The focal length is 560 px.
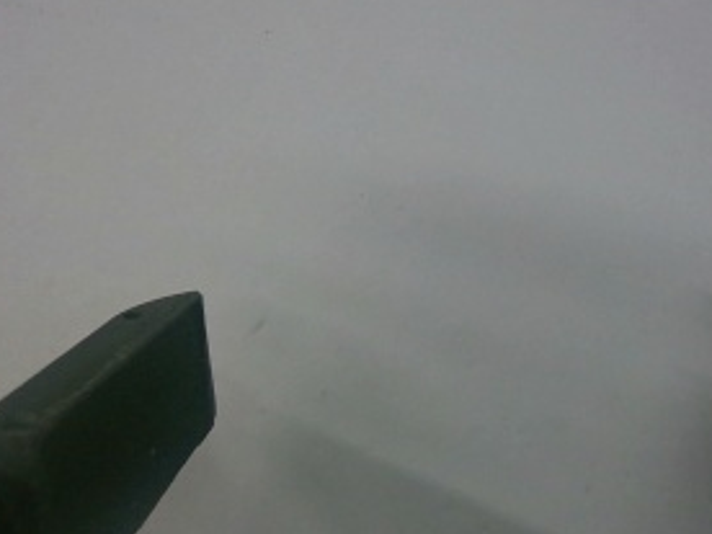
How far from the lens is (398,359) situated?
0.379 ft

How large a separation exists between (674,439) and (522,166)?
0.070m

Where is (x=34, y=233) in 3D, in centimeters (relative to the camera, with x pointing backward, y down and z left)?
(-15.5, -0.8, 8.1)

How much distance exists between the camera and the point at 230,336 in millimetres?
127

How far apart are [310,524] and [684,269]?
0.299ft

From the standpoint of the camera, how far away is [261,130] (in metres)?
0.157

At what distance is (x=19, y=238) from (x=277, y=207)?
67mm

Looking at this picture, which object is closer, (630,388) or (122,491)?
(122,491)

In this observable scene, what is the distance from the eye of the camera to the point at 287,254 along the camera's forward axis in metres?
0.135

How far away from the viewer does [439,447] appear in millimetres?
105

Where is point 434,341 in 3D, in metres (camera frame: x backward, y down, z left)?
(-0.116, 0.016, -0.017)

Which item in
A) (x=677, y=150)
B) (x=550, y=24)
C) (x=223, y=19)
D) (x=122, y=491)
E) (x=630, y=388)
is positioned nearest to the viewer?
(x=122, y=491)

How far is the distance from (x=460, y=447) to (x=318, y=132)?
0.090 metres

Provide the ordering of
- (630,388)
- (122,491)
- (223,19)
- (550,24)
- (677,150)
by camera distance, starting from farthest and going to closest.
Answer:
(223,19) > (550,24) > (677,150) > (630,388) > (122,491)

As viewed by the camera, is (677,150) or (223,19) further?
(223,19)

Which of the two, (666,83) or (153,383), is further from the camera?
(666,83)

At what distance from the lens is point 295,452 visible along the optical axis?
0.111 m

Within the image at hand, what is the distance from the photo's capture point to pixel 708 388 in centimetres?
9.9

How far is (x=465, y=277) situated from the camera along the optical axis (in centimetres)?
12.1

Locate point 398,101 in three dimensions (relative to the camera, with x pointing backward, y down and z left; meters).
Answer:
(-0.152, -0.045, -0.012)

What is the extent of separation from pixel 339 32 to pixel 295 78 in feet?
0.072

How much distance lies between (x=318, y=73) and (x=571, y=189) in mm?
80

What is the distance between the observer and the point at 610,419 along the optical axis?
3.94 inches
